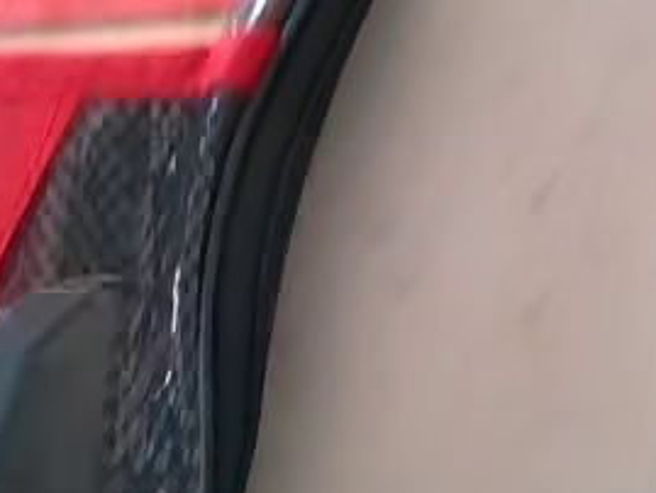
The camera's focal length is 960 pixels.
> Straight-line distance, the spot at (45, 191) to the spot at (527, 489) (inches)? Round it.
approx 4 inches
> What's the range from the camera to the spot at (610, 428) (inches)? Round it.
Depth: 7 inches.
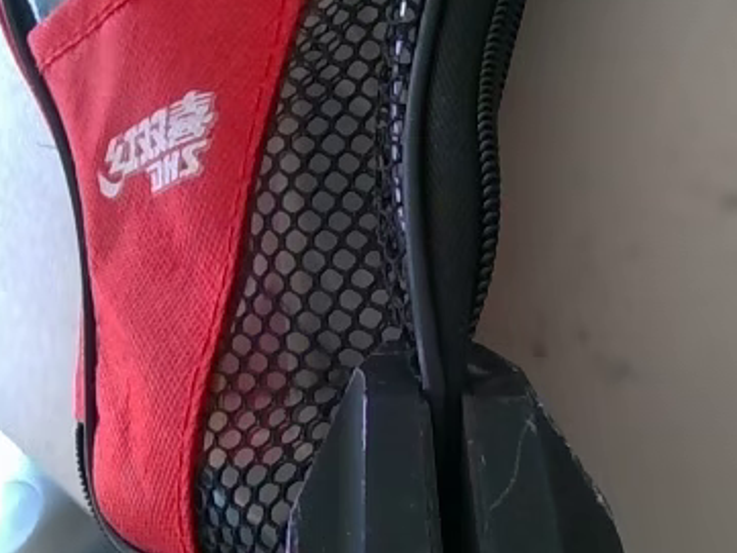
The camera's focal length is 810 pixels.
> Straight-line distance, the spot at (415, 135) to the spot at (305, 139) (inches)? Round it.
approx 1 inch
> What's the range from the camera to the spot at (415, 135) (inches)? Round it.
Depth: 5 inches.
